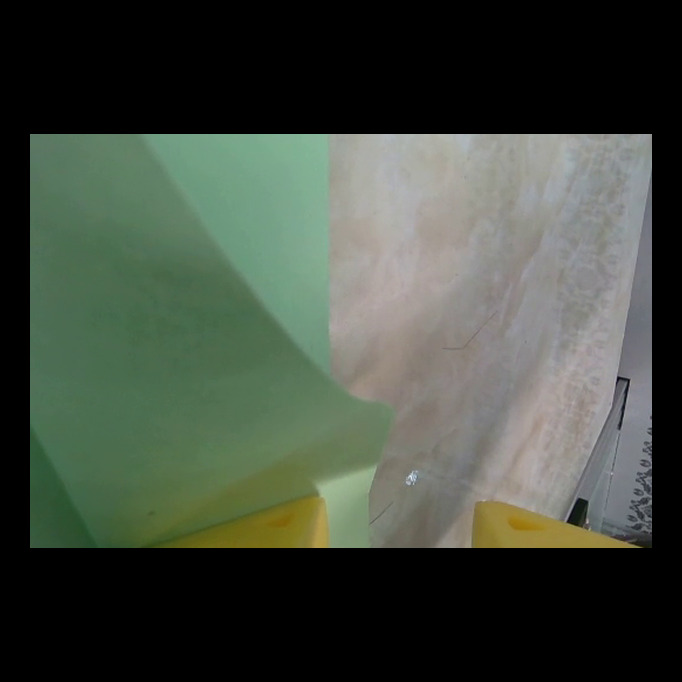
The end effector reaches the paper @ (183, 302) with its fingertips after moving 0.032 meters left, 0.049 meters up and 0.005 meters back.
